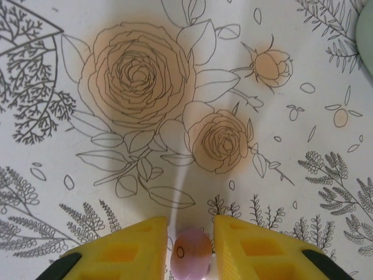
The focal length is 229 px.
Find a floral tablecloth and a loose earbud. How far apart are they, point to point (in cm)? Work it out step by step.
Floral tablecloth: pixel (134, 76), depth ≈ 8.3 cm
Loose earbud: pixel (191, 252), depth ≈ 8.8 cm
Difference in the image plane ≈ 7.0 cm
Depth difference = 8.8 - 8.3 = 0.5 cm
Straight-line distance = √(difference in the image plane² + depth difference²) = √(7.0² + 0.5²) = 7.0 cm
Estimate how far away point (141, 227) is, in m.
0.080
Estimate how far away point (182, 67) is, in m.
0.088
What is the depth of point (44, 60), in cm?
7.5
